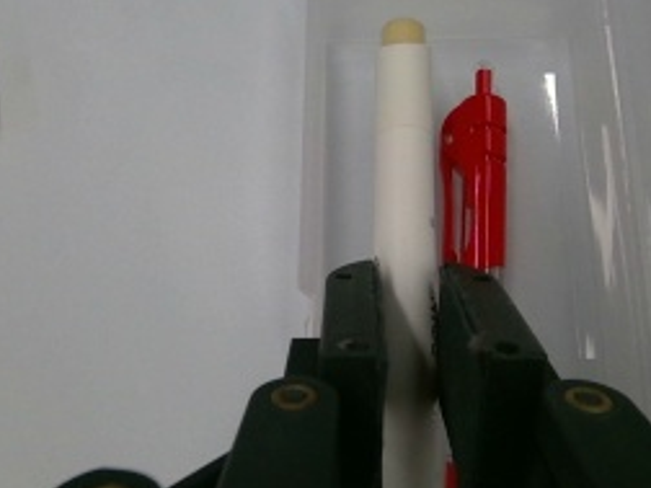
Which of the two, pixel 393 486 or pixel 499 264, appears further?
pixel 499 264

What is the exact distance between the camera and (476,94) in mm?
138

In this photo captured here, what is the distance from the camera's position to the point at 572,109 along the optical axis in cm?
14.4

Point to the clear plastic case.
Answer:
[634,215]

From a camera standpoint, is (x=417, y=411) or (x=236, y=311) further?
(x=236, y=311)

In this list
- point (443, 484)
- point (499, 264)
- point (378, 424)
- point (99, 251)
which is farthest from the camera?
point (99, 251)

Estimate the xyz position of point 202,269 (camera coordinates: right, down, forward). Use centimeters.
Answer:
(-3.1, 0.7, 14.3)

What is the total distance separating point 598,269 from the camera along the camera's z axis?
0.13 meters

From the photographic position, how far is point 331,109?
15.1cm

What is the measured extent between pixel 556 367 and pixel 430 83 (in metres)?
0.07

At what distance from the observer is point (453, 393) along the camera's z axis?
3.16 inches

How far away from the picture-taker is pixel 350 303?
8.6cm

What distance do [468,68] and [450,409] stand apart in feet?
0.33

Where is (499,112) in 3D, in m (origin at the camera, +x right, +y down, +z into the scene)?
(0.042, -0.032, 0.135)

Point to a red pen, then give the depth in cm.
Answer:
(474,174), 13.2 cm

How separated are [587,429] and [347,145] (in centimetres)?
10.3

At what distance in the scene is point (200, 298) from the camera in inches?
5.55

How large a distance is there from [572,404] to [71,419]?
0.387 ft

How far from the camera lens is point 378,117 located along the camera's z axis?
0.336 ft
